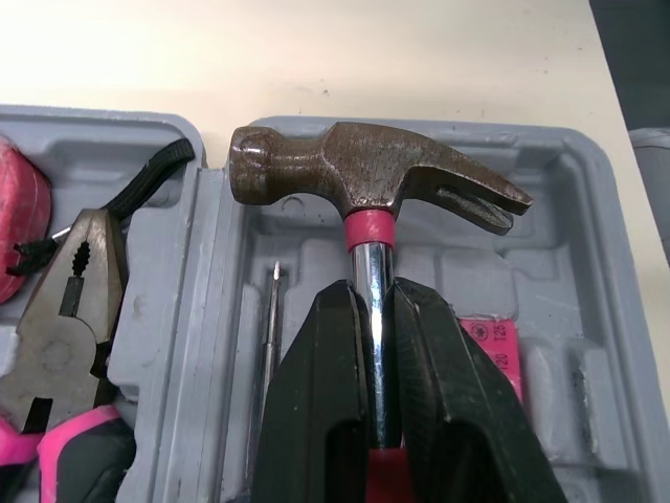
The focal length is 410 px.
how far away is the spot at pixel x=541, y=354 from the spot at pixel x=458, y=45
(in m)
around 0.121 m
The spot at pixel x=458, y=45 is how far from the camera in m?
around 0.160 m
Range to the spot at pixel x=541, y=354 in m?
around 0.105 m
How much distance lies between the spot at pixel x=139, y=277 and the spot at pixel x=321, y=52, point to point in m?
around 0.108 m
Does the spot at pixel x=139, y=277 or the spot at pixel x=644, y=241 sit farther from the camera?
the spot at pixel x=644, y=241
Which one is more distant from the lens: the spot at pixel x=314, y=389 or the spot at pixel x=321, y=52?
the spot at pixel x=321, y=52
